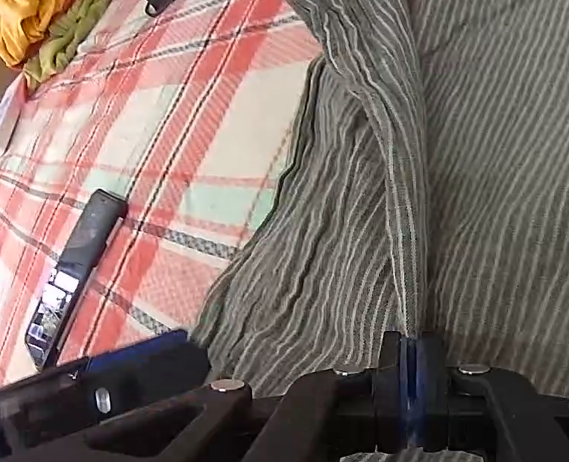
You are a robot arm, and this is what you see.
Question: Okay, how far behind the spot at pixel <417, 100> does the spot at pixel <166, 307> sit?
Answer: 10.5cm

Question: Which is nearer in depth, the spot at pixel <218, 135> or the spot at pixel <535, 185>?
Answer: the spot at pixel <535, 185>

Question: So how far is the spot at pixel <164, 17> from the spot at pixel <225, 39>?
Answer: 18.2cm

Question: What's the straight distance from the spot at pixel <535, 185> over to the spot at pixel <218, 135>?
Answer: 21.9cm

